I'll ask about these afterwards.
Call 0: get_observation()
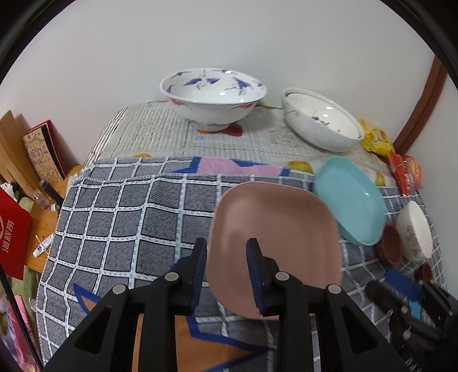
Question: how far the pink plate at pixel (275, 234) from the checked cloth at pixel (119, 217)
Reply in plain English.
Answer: The checked cloth at pixel (119, 217) lies at a distance from the pink plate at pixel (275, 234) of about 175 mm.

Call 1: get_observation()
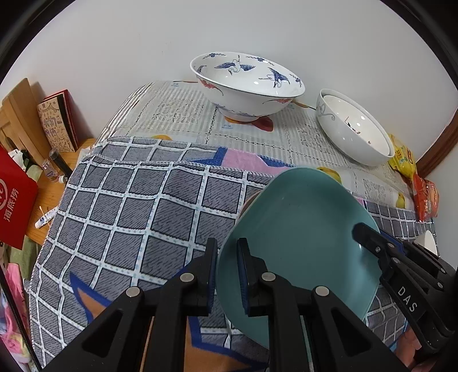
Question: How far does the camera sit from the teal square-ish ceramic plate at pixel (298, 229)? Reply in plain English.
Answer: From the viewpoint of this photo, the teal square-ish ceramic plate at pixel (298, 229) is 142 mm away.

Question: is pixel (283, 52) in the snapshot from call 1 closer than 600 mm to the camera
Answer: yes

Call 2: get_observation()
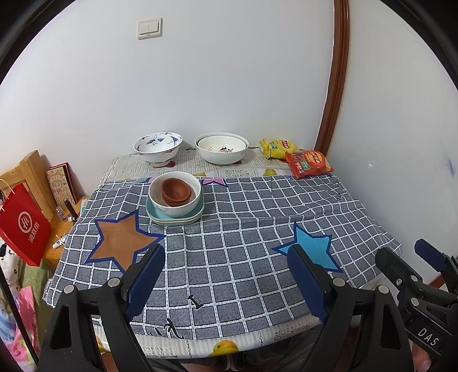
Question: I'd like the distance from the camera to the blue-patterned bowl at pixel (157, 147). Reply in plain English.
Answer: From the viewpoint of this photo, the blue-patterned bowl at pixel (157, 147) is 638 mm away.

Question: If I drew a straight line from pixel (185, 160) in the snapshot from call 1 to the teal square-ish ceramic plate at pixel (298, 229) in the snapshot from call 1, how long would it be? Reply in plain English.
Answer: From pixel (185, 160) in the snapshot from call 1 to the teal square-ish ceramic plate at pixel (298, 229) in the snapshot from call 1 it is 142 mm.

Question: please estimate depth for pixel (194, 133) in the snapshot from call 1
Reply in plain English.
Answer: Pixel (194, 133) in the snapshot from call 1 lies at roughly 235 mm from the camera.

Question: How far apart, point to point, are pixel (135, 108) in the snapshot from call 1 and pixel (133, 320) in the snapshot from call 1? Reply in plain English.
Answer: Pixel (135, 108) in the snapshot from call 1 and pixel (133, 320) in the snapshot from call 1 are 317 mm apart.

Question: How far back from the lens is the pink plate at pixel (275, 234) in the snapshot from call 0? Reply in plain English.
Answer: The pink plate at pixel (275, 234) in the snapshot from call 0 has a depth from the camera of 182 mm.

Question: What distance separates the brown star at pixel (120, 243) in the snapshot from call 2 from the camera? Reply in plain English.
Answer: The depth of the brown star at pixel (120, 243) in the snapshot from call 2 is 332 mm.

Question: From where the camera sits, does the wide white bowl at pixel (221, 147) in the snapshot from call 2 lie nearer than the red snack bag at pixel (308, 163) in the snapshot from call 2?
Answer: no

